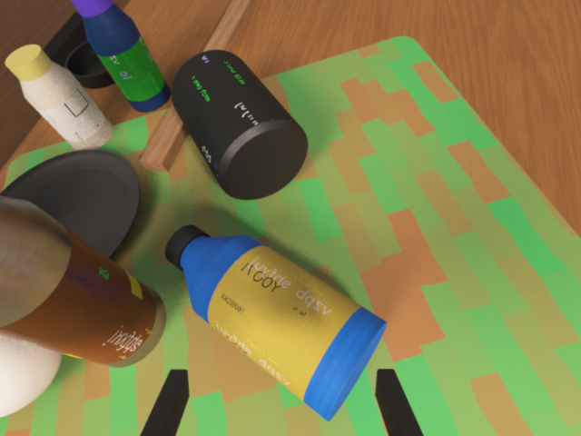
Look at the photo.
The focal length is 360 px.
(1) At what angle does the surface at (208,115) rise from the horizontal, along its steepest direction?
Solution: Approximately 33°
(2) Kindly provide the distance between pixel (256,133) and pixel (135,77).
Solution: Approximately 182 mm
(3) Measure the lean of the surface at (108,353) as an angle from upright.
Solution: Approximately 0°
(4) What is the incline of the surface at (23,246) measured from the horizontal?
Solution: Approximately 65°
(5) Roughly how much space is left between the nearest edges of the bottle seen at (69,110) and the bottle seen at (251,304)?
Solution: Approximately 178 mm
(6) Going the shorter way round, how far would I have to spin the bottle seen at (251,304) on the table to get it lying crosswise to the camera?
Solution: Approximately 37°
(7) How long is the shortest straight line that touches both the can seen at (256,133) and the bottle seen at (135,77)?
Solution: Approximately 64 mm
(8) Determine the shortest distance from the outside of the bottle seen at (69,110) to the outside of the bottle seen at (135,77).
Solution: Approximately 28 mm
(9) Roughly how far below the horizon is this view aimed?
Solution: Approximately 58°
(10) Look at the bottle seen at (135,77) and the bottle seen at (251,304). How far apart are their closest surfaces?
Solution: Approximately 185 mm
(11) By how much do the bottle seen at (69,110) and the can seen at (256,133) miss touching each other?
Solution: Approximately 91 mm
